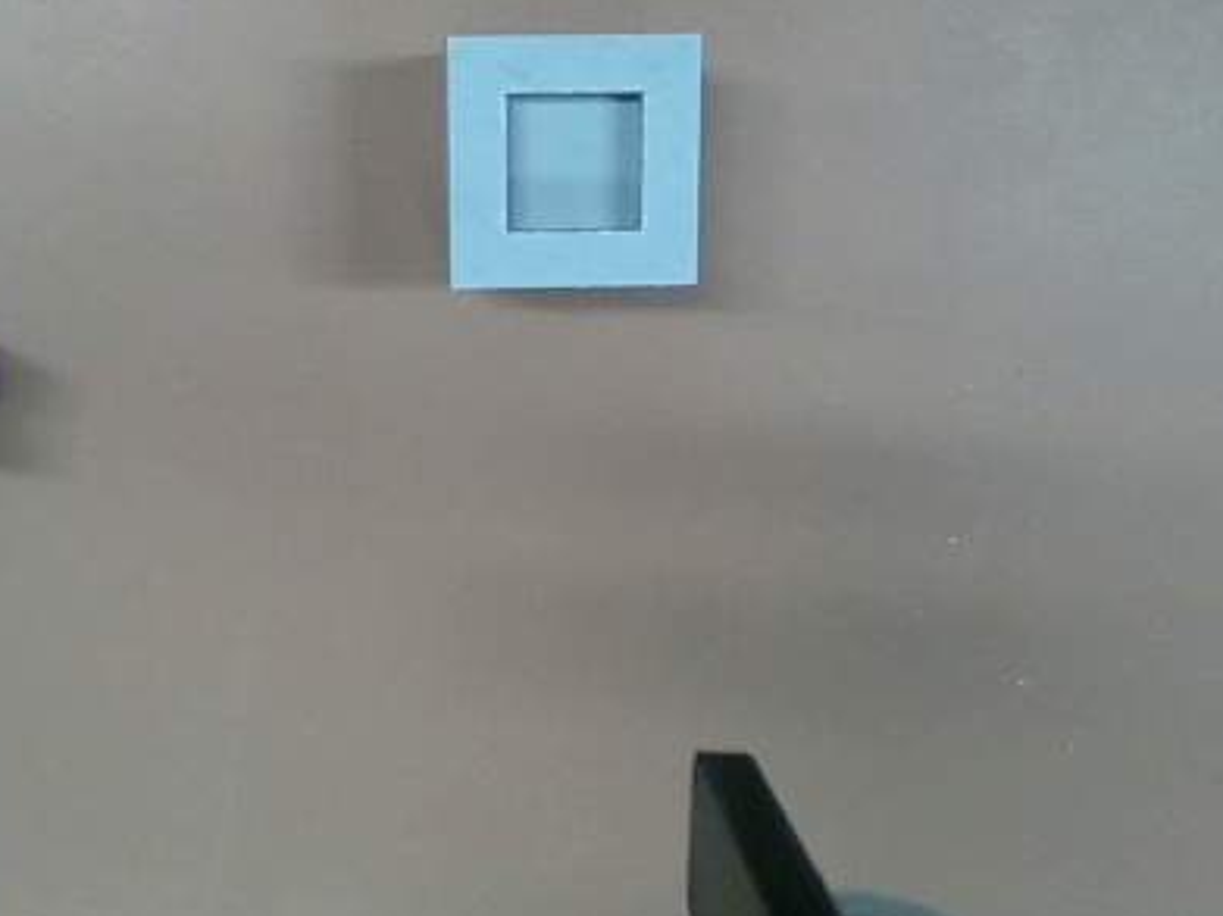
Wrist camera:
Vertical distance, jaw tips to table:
37.0 cm
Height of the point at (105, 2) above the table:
0.0 cm
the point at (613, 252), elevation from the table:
7.2 cm
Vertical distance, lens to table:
51.5 cm
